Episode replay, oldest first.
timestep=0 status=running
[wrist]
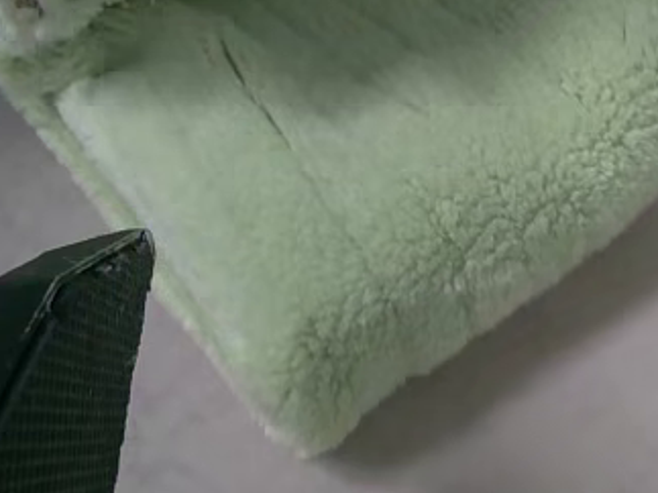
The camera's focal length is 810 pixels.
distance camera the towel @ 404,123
around 14.3 centimeters
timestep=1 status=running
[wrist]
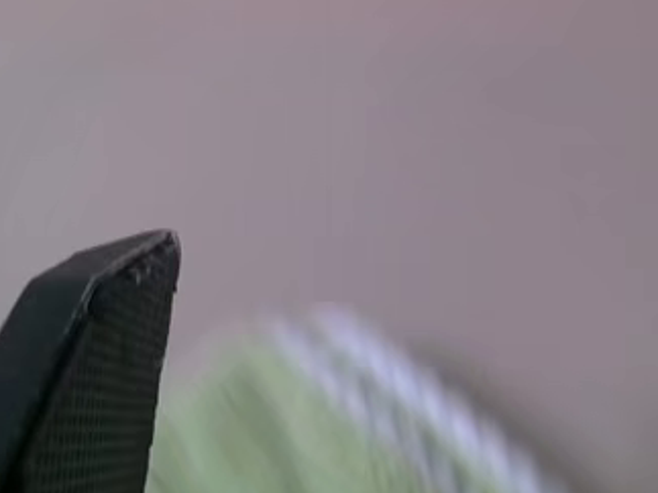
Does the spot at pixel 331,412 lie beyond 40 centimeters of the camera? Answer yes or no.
no
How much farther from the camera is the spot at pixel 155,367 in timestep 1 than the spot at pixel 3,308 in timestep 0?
2.2 centimeters
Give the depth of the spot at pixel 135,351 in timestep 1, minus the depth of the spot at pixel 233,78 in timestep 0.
-6.5 centimeters
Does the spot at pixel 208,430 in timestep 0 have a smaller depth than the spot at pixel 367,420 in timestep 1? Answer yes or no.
yes
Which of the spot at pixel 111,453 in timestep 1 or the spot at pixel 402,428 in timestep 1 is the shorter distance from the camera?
the spot at pixel 111,453 in timestep 1
